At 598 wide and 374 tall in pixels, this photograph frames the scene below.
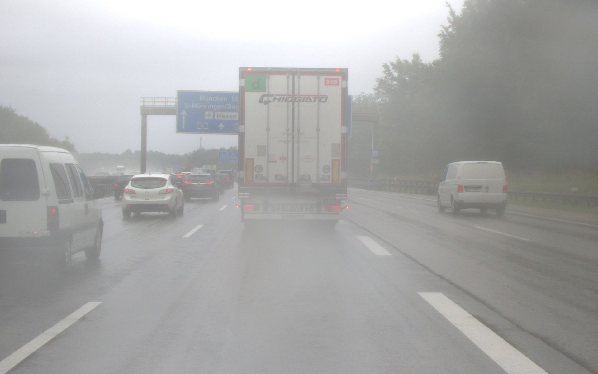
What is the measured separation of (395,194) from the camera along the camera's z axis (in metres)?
25.1

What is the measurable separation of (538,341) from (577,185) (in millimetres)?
52213

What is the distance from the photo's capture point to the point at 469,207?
37.3 metres

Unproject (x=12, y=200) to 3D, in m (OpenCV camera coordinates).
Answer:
(-3.85, 0.23, 14.41)

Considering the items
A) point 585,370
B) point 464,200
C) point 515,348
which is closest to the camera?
point 585,370

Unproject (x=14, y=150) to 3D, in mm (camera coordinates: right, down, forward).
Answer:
(-3839, -442, 14483)

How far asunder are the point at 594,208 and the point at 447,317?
38747 mm

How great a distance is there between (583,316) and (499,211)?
25856 mm

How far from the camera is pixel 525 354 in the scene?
8937 mm

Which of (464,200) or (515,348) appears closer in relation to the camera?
(515,348)

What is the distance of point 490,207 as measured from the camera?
122 ft

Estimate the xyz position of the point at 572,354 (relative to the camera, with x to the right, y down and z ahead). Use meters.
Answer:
(2.33, 1.43, 9.02)

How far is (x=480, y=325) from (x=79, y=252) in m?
6.14

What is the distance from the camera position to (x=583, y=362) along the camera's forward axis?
8639mm

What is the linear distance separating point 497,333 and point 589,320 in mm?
1799

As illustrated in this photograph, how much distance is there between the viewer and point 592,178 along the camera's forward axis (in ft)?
200

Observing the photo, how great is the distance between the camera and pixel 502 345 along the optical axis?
30.8 ft

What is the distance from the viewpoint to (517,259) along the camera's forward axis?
1448 inches

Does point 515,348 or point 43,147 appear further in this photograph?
point 43,147

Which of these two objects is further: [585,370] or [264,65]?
[264,65]

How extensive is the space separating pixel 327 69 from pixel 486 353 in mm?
16638

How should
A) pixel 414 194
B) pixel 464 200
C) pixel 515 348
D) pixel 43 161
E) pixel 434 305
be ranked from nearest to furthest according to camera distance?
pixel 515 348, pixel 434 305, pixel 43 161, pixel 414 194, pixel 464 200

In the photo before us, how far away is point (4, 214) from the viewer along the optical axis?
46.9 feet
